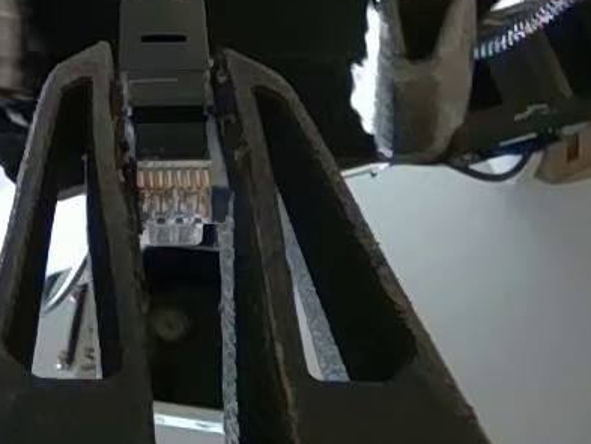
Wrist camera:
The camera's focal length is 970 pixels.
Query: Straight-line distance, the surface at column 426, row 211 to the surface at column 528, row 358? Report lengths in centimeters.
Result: About 37.3 cm.
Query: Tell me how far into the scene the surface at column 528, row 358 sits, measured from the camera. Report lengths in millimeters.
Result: Close to 1957 mm.
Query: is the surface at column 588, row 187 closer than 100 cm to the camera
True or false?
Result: false
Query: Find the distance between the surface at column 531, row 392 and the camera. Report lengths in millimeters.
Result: Estimated at 1920 mm.
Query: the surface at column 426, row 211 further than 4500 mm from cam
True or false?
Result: false
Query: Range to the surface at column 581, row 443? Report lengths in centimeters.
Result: Looks like 186.2 cm.
